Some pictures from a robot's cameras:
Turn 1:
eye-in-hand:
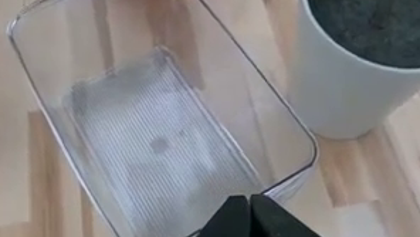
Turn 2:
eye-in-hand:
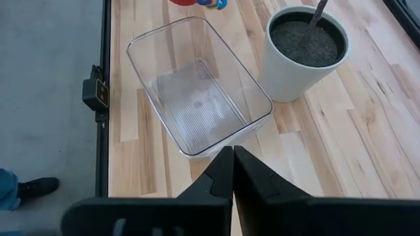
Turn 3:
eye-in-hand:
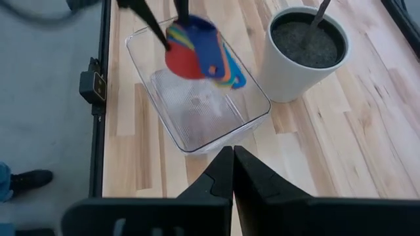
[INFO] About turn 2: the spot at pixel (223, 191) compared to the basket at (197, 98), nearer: The spot at pixel (223, 191).
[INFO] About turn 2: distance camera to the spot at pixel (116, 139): 0.39 meters.
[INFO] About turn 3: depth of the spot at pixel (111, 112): 0.41 meters.
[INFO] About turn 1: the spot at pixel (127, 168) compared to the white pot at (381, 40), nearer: The white pot at (381, 40).
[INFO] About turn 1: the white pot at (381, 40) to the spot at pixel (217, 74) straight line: 0.17 meters.
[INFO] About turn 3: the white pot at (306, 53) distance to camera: 0.34 meters.
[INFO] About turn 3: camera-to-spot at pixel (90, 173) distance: 0.36 meters.
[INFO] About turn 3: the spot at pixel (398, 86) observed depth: 0.47 meters.
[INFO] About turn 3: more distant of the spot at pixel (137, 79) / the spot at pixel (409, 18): The spot at pixel (409, 18).
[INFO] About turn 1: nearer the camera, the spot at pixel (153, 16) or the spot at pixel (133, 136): The spot at pixel (133, 136).
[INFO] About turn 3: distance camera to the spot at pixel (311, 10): 0.36 meters.
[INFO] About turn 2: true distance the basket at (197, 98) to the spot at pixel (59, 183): 1.14 meters.
